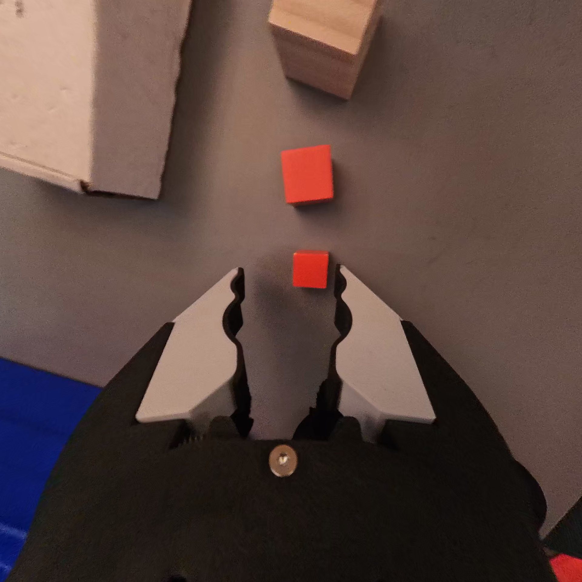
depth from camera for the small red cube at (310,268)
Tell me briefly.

Depth: 0.143 metres.

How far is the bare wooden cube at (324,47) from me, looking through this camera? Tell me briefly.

Close to 0.101 metres.

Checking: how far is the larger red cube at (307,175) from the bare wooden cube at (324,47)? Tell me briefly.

Approximately 0.048 metres.

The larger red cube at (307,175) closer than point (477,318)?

Yep.

